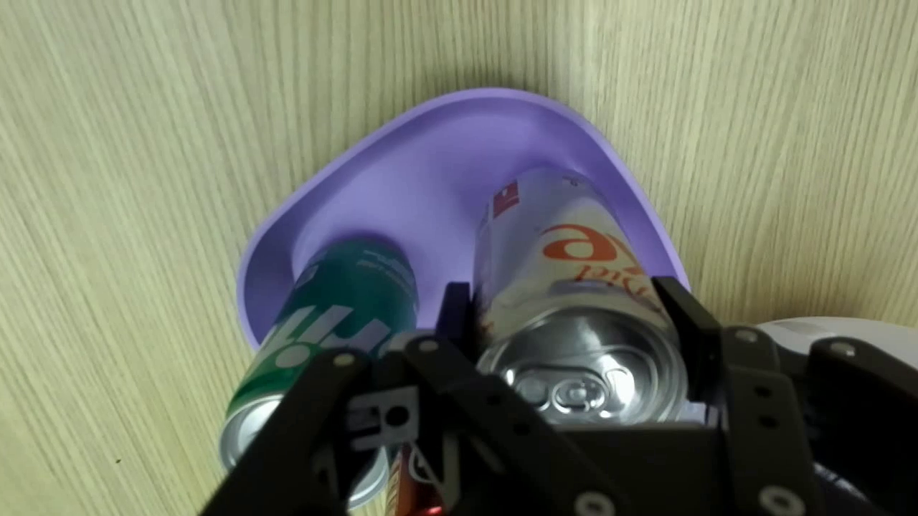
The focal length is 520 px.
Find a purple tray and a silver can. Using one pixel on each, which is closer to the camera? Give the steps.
Purple tray: at (406, 187), depth ≈ 23.7 cm
Silver can: at (578, 332), depth ≈ 12.8 cm
Compare the depths: 12.8 < 23.7
Closer: silver can
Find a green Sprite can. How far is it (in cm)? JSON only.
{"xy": [348, 309], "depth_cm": 19.0}
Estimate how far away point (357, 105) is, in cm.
22.3
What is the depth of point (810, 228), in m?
0.259
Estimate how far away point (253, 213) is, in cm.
24.3
